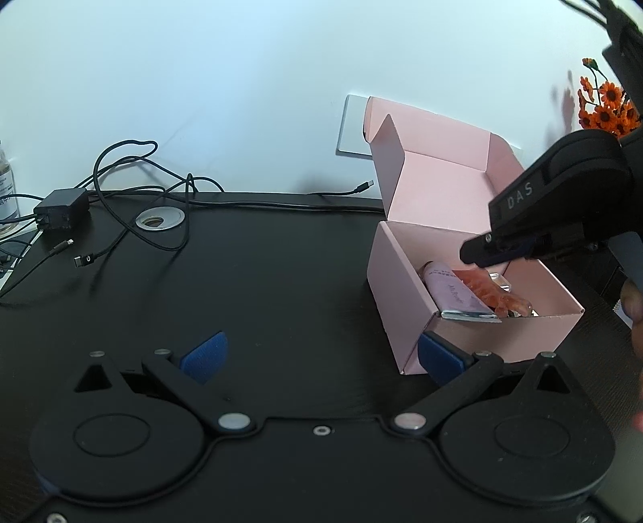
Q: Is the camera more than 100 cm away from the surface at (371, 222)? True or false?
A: false
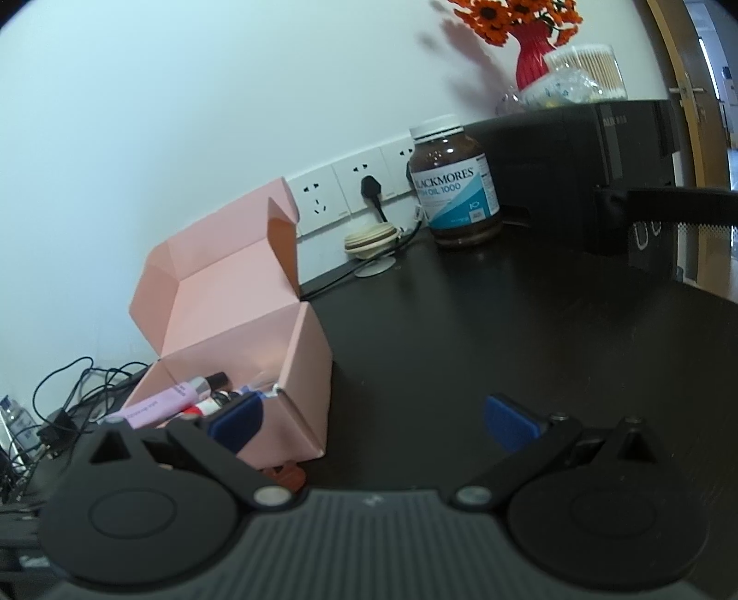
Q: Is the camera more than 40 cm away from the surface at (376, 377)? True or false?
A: false
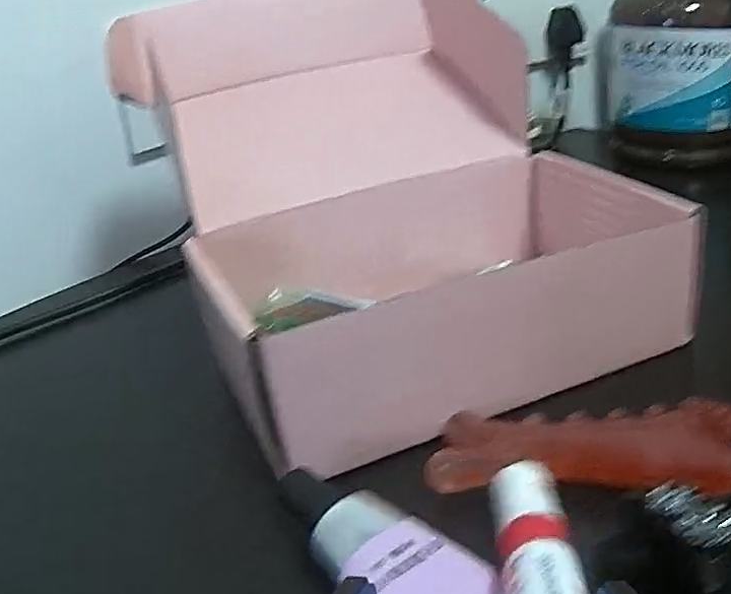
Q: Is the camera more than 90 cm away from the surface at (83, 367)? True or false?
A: false
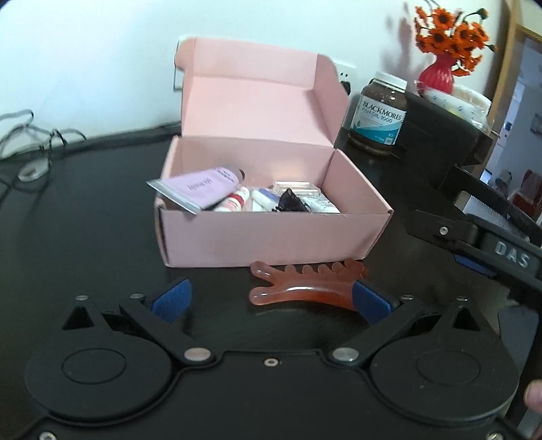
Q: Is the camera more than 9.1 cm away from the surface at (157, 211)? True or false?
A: true
